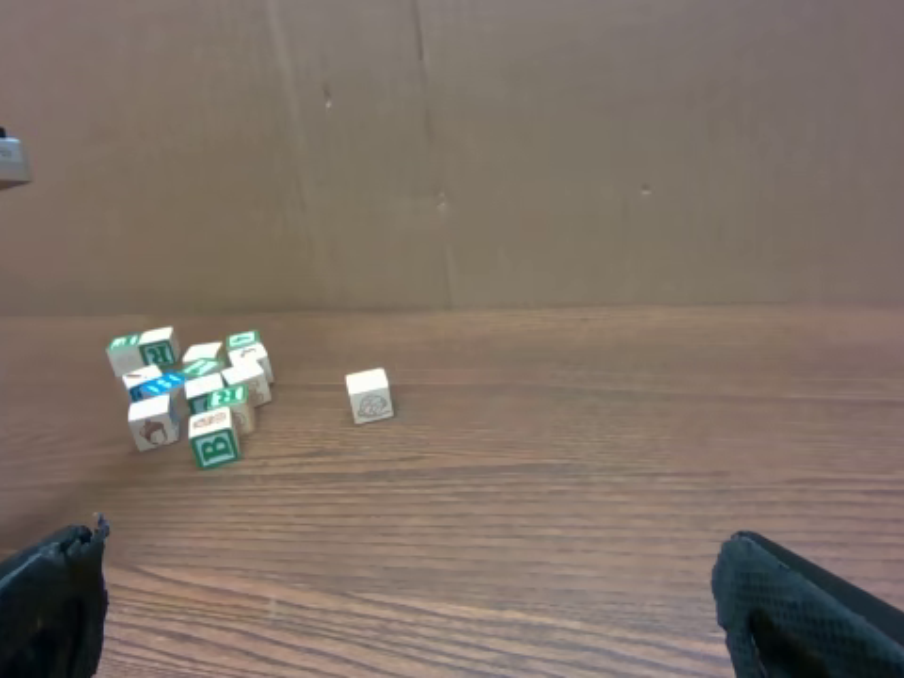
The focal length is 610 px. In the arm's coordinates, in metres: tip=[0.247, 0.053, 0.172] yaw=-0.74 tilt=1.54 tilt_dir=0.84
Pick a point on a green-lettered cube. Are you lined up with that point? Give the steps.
Green-lettered cube: pixel (230, 398)
Where the gripper would land if lowered vertically: below the picture
Gap right in the picture ≈ -0.174 m
Gap up in the picture ≈ 0.334 m
Picture right, in the arm's axes = (cos(yaw), sin(yaw)) = (cos(-0.74), sin(-0.74)) = (0.738, -0.674)
Picture up, in the arm's axes = (-sin(yaw), cos(yaw)) = (0.674, 0.738)
Move = gap right * picture right + gap up * picture up = -0.174 * (0.738, -0.674) + 0.334 * (0.674, 0.738) = (0.097, 0.364) m
New position = tip + move = (0.247, 0.053) + (0.097, 0.364) = (0.344, 0.417) m
Length of the move = sqrt(0.097^2 + 0.364^2) = 0.377 m
Lined up (within 0.02 m)? 0.377 >= 0.02, so no
